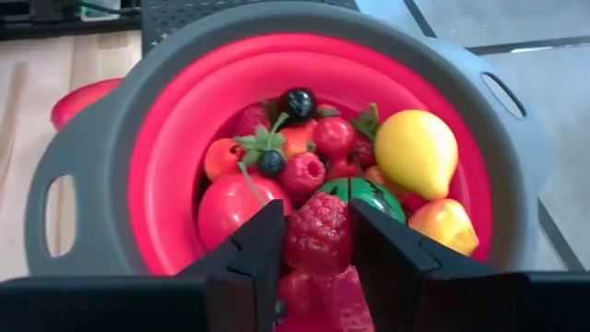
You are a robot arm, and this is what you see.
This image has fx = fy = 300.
If you numbered the yellow lemon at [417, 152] and the dark berry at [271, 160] from left to right, which would get number 1: the yellow lemon or the dark berry?
A. the yellow lemon B. the dark berry
B
To group a napkin with the yellow lemon, which side of the photo, left or right, should it be placed on?
A. left B. right
B
If I'm setting the dark berry down, will it need more room than the yellow lemon?
A. yes B. no
B
Is this statement true or false: the dark berry is smaller than the yellow lemon in real life?
A. false B. true
B
